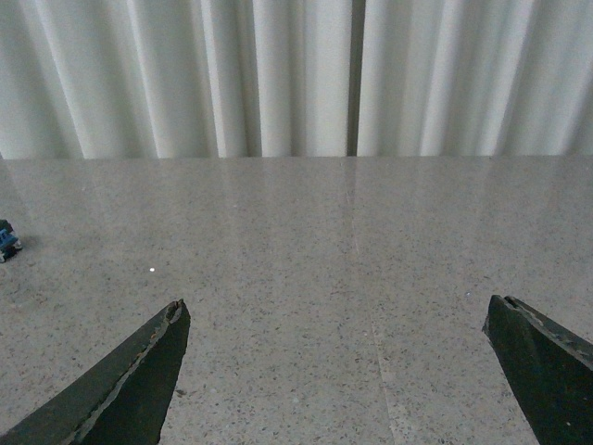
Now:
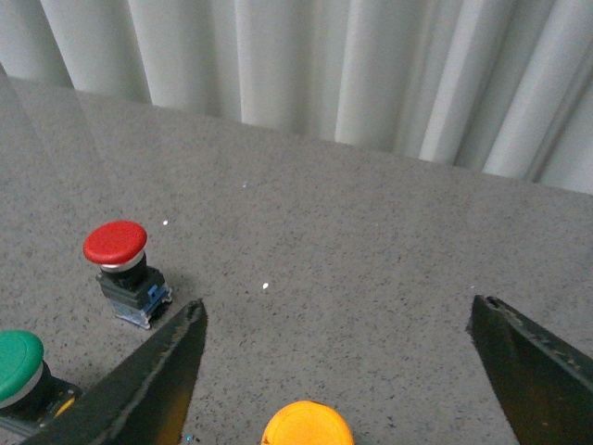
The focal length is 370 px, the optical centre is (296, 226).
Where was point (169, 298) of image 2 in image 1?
[19, 245]
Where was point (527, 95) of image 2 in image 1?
[264, 103]
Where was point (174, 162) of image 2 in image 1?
[25, 186]
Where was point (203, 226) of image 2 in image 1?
[49, 212]
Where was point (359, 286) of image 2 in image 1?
[159, 218]
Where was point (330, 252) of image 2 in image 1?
[143, 208]
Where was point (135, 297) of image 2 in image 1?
out of view
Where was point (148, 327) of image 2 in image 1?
[3, 261]
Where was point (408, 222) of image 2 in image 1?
[199, 187]
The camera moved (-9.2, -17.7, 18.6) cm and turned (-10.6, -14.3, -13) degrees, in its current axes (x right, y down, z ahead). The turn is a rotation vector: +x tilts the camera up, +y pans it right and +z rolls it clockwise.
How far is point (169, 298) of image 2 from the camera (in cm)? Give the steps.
Match in image 1: (19, 245)
Lens distortion: small
With the camera's turn undone = (19, 245) rotated by (10.6, 14.3, 13) degrees = (148, 132)
Disparity in y = 132 - 298 = -166 px
Pixels from centre = 132 - 226 = -94 px
Depth = (focal length * move down - pixels from centre * move ahead) / disparity = (370 * (-17.7) - (-94) * 18.6) / (-166) = (-6549 - (-1748.4)) / (-166) = -4800.6 / (-166) = 28.9 cm
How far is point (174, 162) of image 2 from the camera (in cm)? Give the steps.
Match in image 1: (25, 186)
Lens distortion: small
With the camera's turn undone = (25, 186) rotated by (10.6, 14.3, 13) degrees = (159, 79)
Disparity in y = 79 - 162 = -83 px
Pixels from centre = 79 - 226 = -147 px
Depth = (focal length * move down - pixels from centre * move ahead) / disparity = (370 * (-17.7) - (-147) * 18.6) / (-83) = (-6549 - (-2734.2)) / (-83) = -3814.8 / (-83) = 46.0 cm
